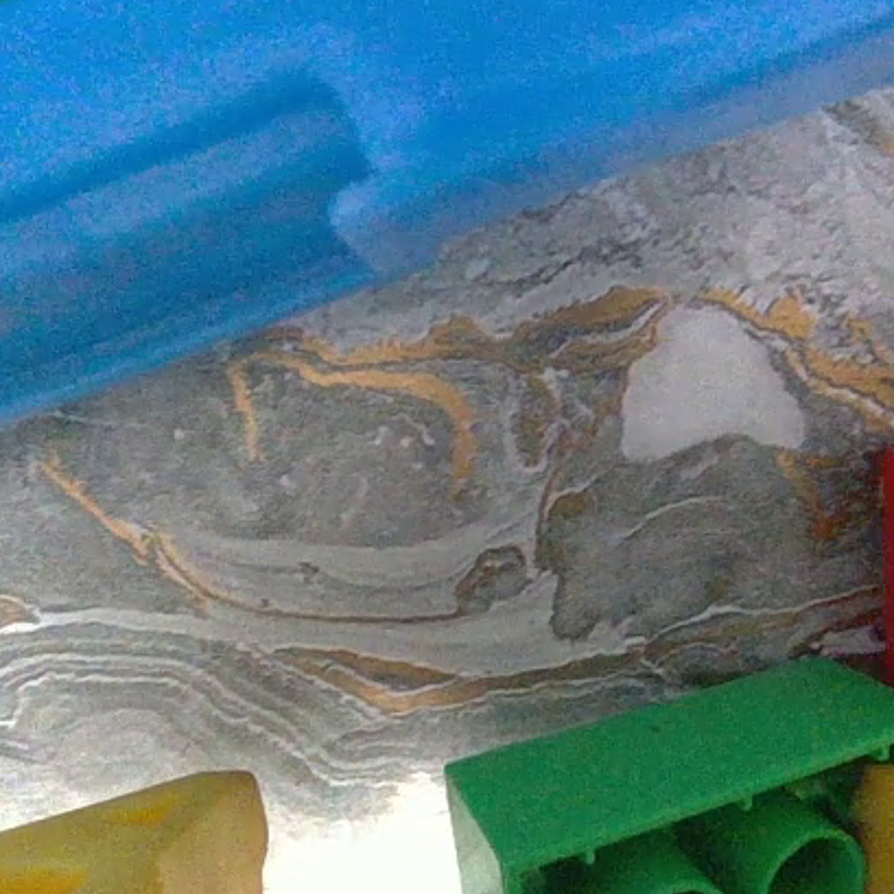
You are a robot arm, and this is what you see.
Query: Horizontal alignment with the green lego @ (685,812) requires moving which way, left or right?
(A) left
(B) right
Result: B
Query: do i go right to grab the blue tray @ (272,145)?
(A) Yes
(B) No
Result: B
